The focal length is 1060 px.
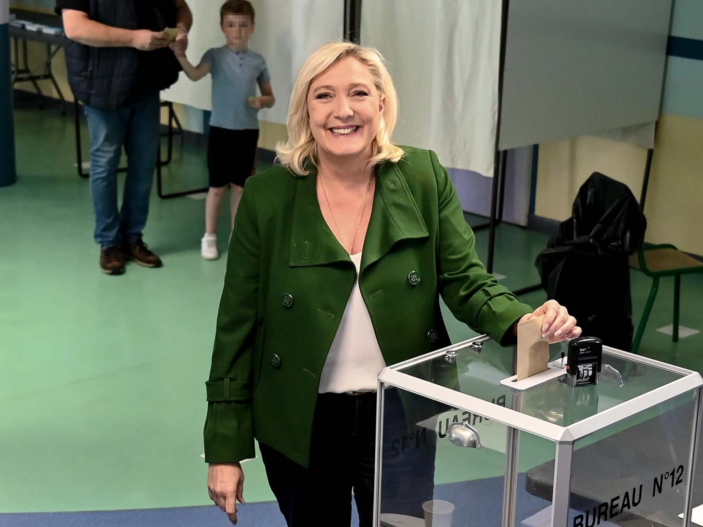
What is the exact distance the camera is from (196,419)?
3.66 metres

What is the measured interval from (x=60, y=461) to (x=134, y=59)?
6.97 ft

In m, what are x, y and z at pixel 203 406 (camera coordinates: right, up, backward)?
(-0.52, -0.51, -3.75)

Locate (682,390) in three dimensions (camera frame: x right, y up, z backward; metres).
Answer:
(0.48, -0.18, -1.54)

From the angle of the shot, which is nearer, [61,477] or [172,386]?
[61,477]

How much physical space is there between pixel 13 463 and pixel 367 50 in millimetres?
2082

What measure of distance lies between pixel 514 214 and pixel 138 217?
6.86 feet

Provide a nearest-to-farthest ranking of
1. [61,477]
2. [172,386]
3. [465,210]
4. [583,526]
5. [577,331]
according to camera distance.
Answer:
[583,526] < [577,331] < [61,477] < [172,386] < [465,210]

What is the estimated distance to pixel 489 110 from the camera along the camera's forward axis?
4442mm

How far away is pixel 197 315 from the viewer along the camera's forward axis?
15.1 ft

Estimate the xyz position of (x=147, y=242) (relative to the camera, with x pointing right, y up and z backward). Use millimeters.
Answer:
(-1071, 110, -5569)

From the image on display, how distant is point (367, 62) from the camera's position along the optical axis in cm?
188

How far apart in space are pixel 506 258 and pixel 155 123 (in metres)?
1.87

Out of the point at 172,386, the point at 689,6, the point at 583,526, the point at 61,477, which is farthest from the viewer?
the point at 689,6

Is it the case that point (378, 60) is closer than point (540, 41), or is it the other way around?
point (378, 60)

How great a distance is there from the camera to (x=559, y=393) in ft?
5.00

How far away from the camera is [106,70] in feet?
15.7

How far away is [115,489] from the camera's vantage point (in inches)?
127

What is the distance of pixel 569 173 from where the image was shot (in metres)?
5.66

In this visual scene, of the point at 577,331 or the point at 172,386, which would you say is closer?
the point at 577,331

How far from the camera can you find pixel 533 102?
14.7ft

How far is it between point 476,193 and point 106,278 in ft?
7.08

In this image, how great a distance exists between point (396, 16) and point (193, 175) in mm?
2588
